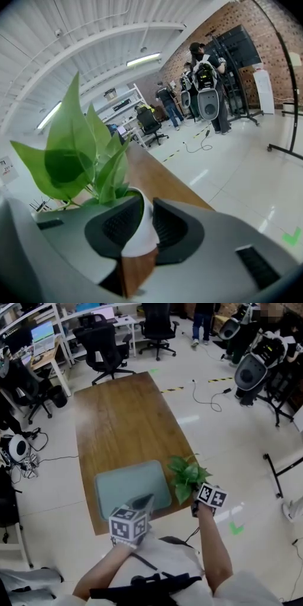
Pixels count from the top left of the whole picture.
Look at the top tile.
Which one is more distant from the lens: the spot at (195, 152) or the spot at (145, 114)? spot at (145, 114)
how far is it the spot at (207, 199) to the spot at (145, 114)
(Unit: centimeters) Leave out the unit. 254
The spot at (170, 157) farther than the spot at (205, 181) by (centimeters)? Leave out the unit. 77
